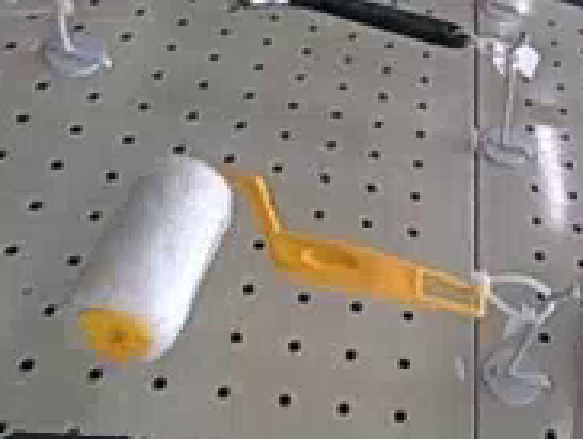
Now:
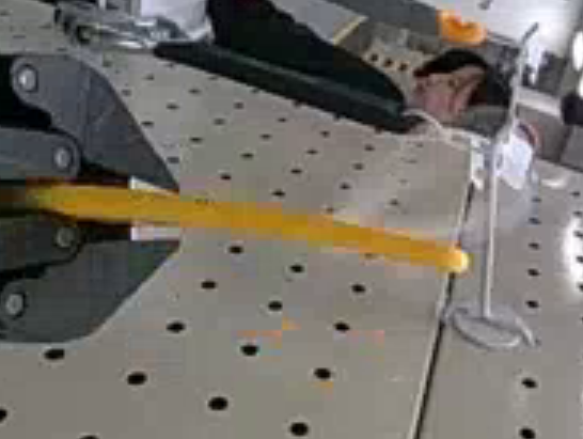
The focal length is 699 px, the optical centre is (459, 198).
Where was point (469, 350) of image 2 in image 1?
[496, 169]
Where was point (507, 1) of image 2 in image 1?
out of view
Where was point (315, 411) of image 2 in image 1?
[419, 221]
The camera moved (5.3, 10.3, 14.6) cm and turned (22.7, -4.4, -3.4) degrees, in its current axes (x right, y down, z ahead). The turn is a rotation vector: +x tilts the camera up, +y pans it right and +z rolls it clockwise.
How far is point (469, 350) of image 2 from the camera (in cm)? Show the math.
Match in image 1: (496, 169)
Lens distortion: small
With the camera's turn undone = (496, 169) rotated by (-22.7, 4.4, 3.4) degrees = (548, 462)
Parallax in y = 462 - 350 = 112 px
Pixels from centre = 462 - 198 = 264 px
Depth = (focal length * move down - pixels from centre * move ahead) / parallax = (699 * 10.3 - 264 * 14.6) / 112 = (7199.7 - 3854.4) / 112 = 3345.3 / 112 = 29.9 cm
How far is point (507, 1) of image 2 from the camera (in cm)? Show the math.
Match in image 1: out of view, so can't triangulate
Depth: about 416.1 cm
